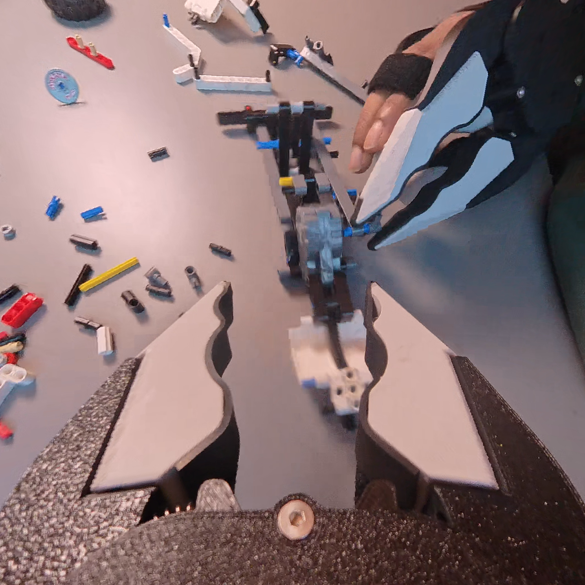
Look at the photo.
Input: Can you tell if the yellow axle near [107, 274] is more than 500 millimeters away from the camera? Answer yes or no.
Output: no
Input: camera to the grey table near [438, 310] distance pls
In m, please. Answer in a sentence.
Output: The estimated depth of the grey table near [438, 310] from the camera is 0.226 meters.
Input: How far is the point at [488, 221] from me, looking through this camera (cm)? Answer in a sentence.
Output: The range from the camera to the point at [488, 221] is 26.7 centimeters.
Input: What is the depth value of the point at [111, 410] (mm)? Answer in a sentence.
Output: In camera coordinates, the point at [111, 410] has a depth of 75 millimeters.
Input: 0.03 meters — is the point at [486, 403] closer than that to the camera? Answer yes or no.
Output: no
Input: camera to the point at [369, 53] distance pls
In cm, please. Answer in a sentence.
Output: The distance between the lens and the point at [369, 53] is 36.2 centimeters.
